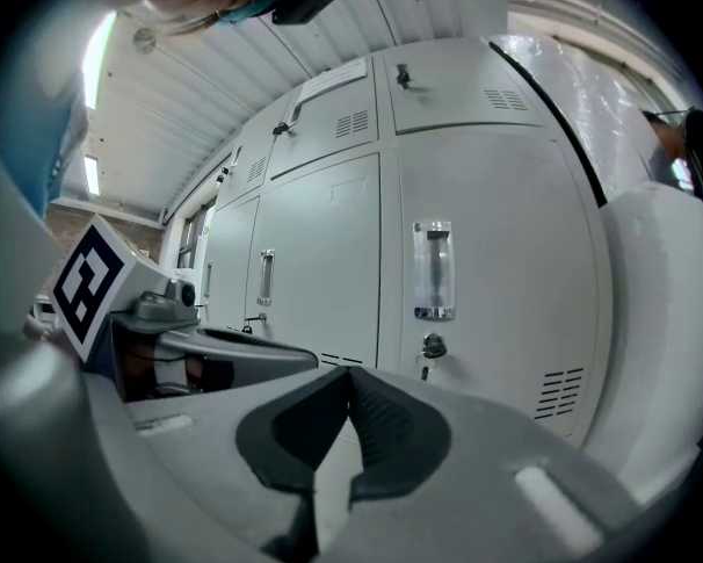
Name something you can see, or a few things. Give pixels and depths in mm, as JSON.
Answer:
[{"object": "handle", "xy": [433, 271], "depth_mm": 197}, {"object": "locker door", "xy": [488, 213], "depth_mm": 173}]

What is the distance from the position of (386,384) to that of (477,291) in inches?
6.33

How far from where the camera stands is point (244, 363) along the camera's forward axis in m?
0.087

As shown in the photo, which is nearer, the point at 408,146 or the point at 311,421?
the point at 311,421

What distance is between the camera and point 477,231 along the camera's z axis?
0.179 metres

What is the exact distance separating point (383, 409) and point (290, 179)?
40.2cm

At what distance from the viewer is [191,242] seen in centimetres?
265.8

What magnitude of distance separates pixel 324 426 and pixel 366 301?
0.545ft

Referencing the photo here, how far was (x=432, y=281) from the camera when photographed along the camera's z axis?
0.644 feet

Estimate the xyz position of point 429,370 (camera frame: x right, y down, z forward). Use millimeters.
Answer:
(93, 107, 187)

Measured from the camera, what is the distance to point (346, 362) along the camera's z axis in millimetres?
236

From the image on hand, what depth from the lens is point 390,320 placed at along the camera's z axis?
21.6 centimetres

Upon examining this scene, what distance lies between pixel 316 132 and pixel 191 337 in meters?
0.433

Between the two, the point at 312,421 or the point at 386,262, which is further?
the point at 386,262

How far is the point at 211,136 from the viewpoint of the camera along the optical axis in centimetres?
141.9

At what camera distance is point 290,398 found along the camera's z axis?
64mm

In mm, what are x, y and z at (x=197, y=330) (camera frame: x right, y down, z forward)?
(-117, 38, 106)

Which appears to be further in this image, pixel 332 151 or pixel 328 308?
pixel 332 151
